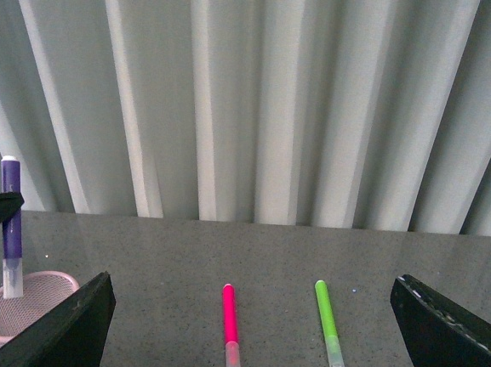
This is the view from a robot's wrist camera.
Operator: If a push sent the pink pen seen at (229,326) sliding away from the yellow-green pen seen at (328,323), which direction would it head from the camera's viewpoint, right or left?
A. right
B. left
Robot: B
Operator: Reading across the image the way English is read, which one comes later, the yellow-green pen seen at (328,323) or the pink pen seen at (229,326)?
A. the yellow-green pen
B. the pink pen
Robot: A
